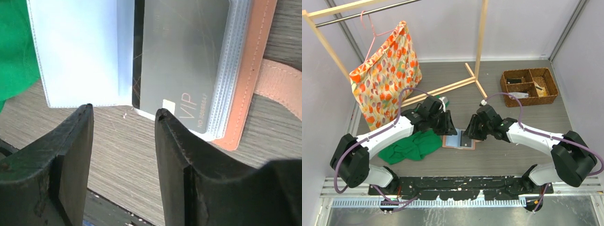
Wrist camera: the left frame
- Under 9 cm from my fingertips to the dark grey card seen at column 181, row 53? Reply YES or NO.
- YES
